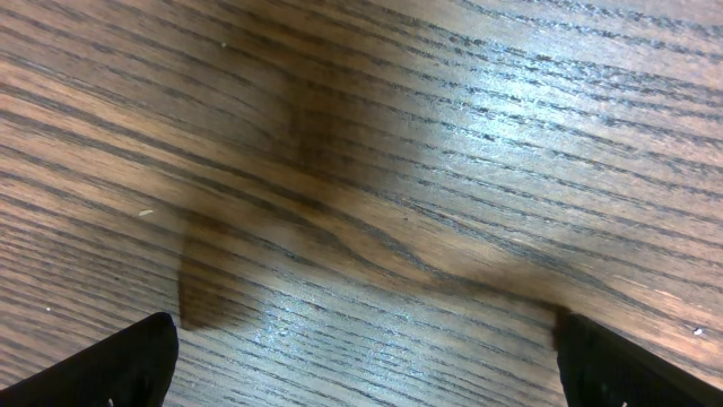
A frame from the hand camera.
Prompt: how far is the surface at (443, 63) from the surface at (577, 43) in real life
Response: 3.0 cm

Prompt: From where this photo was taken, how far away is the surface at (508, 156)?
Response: 8.8 cm

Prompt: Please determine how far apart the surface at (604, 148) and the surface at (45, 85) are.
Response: 13.6 cm

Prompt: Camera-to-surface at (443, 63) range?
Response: 8.3 cm

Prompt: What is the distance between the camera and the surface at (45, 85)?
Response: 8.9 cm

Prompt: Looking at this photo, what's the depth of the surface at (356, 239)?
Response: 9.5 cm

